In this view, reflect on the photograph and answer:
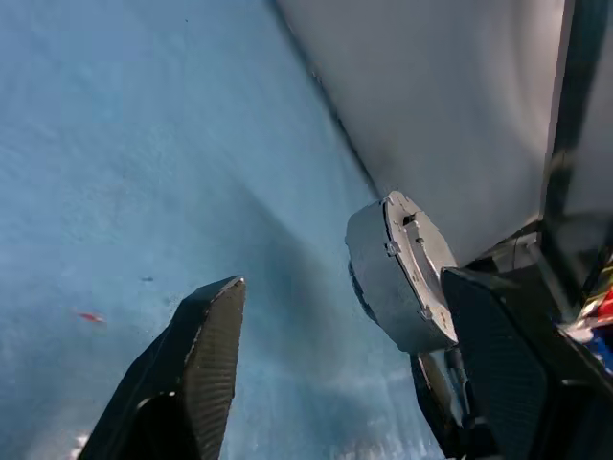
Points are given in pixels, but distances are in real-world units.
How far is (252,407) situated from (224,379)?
0.333ft

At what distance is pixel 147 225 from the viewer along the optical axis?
151 millimetres

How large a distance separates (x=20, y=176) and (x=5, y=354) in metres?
0.052

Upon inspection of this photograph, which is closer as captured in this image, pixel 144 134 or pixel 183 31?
pixel 144 134

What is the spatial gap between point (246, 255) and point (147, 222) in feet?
0.245

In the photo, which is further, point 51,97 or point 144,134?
point 144,134

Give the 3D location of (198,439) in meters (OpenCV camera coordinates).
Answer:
(-0.020, 0.037, 0.068)

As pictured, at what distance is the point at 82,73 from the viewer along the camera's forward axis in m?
0.147

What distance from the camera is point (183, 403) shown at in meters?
0.063

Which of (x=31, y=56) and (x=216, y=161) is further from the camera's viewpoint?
(x=216, y=161)

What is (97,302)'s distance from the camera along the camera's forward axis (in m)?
0.120

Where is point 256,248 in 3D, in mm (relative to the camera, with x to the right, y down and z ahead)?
(-31, 10, 232)

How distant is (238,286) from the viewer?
0.106 meters

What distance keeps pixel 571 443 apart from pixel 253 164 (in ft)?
0.796

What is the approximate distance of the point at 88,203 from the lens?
0.424ft

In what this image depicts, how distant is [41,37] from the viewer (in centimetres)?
13.4

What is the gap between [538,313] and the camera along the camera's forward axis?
73 millimetres
